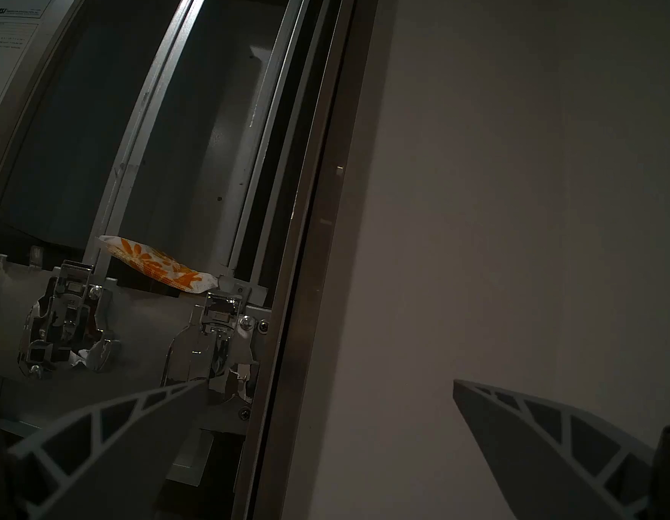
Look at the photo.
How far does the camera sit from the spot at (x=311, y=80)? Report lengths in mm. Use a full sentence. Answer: From where the picture was taken, the spot at (x=311, y=80) is about 364 mm away.
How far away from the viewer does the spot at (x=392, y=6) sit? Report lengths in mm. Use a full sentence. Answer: From the viewpoint of this photo, the spot at (x=392, y=6) is 439 mm away.
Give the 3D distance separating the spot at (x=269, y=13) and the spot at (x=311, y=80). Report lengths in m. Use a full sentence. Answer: As the crow flies, the spot at (x=269, y=13) to the spot at (x=311, y=80) is 0.197 m.
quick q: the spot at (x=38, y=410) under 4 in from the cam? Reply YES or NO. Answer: NO
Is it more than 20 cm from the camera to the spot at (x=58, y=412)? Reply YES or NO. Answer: YES
